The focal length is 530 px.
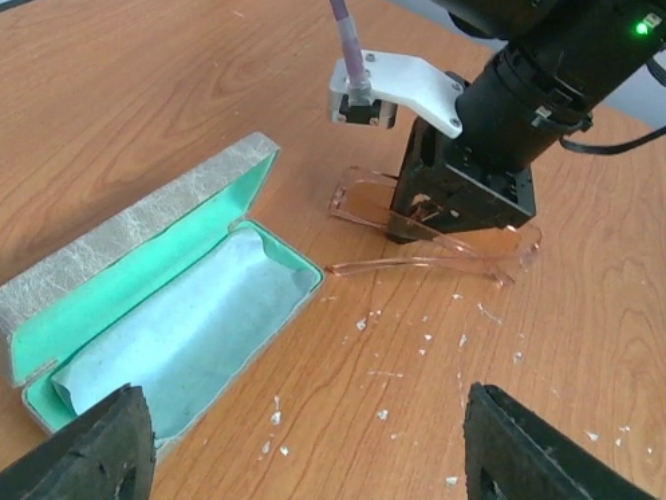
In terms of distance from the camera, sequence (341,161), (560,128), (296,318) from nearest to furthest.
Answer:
(560,128) → (296,318) → (341,161)

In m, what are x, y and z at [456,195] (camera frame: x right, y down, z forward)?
(0.068, -0.031, 0.295)

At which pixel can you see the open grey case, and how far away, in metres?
(130, 256), 0.219 metres

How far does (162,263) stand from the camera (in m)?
0.264

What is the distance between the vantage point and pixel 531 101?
266 millimetres

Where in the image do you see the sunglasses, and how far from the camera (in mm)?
(454, 258), 386 mm

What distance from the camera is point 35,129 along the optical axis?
0.341 metres

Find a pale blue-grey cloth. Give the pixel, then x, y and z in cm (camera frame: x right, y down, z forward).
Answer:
[190,337], at (-7.4, 4.5, 27.1)

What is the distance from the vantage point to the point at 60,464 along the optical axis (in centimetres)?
6.3

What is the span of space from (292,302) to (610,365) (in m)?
0.224

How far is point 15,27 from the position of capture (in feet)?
1.328

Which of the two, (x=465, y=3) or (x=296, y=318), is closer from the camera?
(x=465, y=3)

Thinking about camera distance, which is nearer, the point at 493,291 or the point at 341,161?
the point at 493,291

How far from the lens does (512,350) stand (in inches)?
13.67

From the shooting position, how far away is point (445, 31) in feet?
2.160

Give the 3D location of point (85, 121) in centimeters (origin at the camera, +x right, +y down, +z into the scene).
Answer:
(-17.8, -9.2, 36.1)

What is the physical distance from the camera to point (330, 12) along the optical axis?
59.4 cm

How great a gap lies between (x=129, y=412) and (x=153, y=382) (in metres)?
0.181

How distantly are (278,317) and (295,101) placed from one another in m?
0.237

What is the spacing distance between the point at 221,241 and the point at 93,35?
0.860 ft
